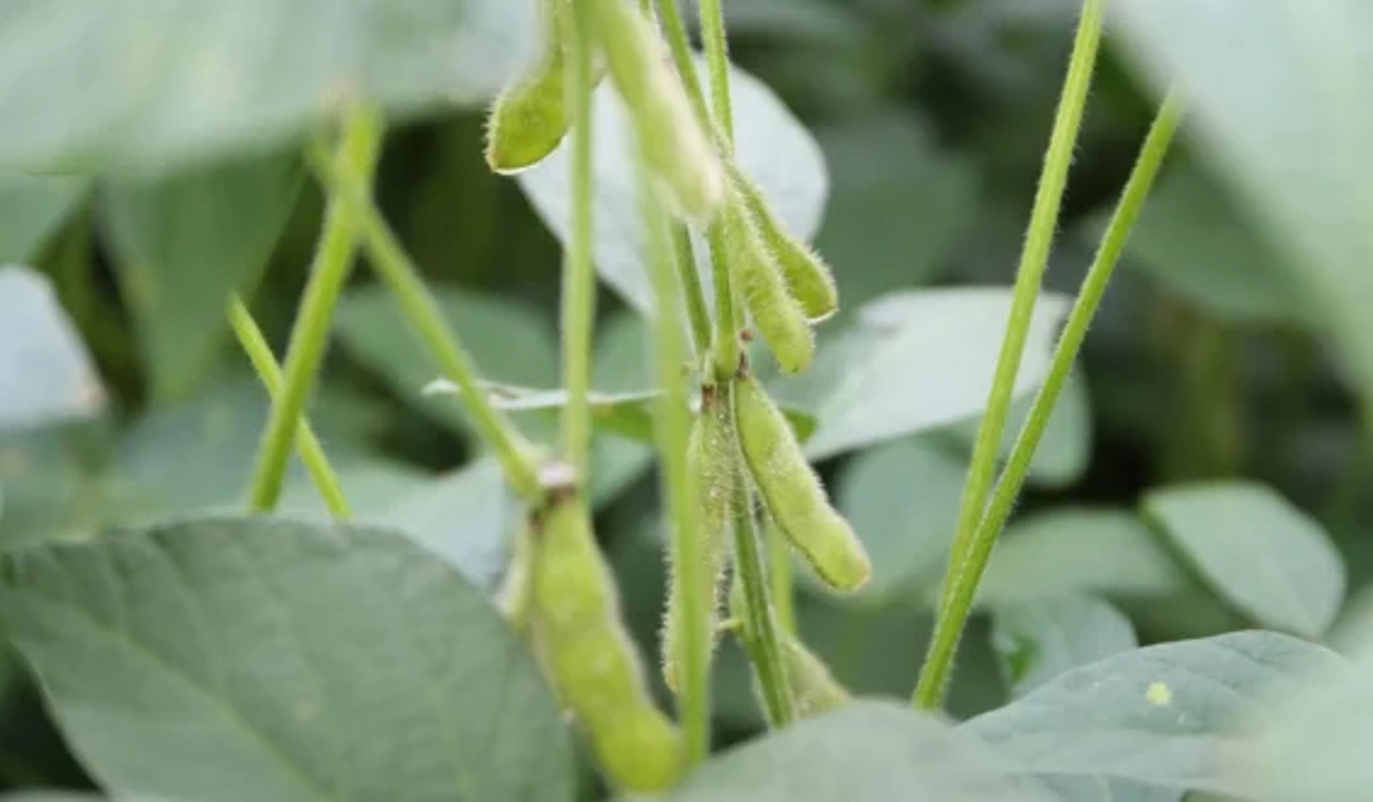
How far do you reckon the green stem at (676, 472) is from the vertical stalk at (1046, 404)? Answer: 3.8 inches
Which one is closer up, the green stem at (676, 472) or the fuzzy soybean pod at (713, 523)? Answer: The green stem
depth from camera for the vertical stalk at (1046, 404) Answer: 14.8 inches
